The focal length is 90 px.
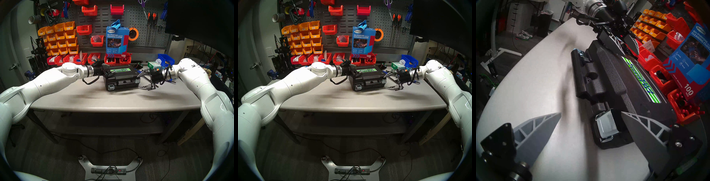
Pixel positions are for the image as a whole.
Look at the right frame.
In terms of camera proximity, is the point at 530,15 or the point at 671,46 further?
the point at 530,15

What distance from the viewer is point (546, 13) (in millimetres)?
1558

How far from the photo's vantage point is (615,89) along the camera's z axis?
0.141 m

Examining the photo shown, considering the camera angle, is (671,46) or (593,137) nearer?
(593,137)

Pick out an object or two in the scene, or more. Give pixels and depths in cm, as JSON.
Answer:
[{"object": "handle", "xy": [578, 73], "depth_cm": 16.0}]

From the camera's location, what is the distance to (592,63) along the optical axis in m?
0.194

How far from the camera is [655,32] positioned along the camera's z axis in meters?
0.535

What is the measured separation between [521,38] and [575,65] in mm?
2196

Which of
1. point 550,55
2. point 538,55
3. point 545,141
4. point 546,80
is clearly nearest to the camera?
point 545,141

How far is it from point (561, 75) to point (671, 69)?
37.5 centimetres

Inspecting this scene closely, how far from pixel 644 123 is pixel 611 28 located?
275mm

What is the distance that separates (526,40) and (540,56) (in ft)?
6.599

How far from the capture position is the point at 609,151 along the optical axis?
0.574 ft

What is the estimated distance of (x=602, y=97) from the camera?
0.520 ft

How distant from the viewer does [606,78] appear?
16.1cm

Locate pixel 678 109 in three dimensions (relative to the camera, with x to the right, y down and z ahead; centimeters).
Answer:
(26.6, 6.1, 22.4)

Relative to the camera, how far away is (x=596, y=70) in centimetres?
18.4

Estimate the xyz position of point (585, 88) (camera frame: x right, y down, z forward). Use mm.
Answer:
(-10, -3, 143)
